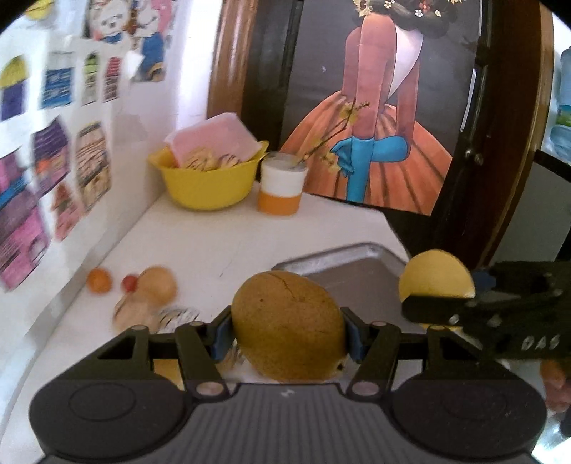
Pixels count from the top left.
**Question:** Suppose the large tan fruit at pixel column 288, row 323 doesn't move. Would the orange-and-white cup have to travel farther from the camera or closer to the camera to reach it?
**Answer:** closer

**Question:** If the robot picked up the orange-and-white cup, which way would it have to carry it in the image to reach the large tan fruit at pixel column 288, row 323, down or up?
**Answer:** down

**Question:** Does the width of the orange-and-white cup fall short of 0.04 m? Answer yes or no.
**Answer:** no

